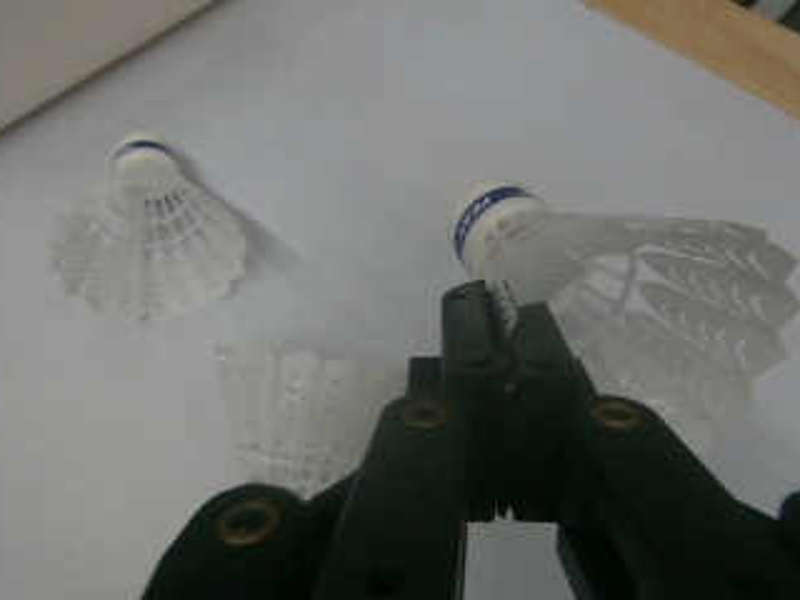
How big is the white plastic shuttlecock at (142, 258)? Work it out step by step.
True size ≈ 6.2 cm
Opposite edges: (102, 311), (197, 188)
Size in the image = √((197 − 102)² + (311 − 188)²) = 155 px
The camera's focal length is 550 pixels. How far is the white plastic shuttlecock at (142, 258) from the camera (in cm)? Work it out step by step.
Distance = focal length × true size ÷ size in the image = 550 × 6.2 ÷ 155 = 22.0 cm
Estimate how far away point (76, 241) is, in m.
0.199
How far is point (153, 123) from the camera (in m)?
0.264
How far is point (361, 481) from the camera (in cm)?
6.1
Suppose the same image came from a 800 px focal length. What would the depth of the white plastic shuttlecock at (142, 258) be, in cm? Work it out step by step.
Distance = focal length × true size ÷ size in the image = 800 × 6.2 ÷ 155 = 32.0 cm
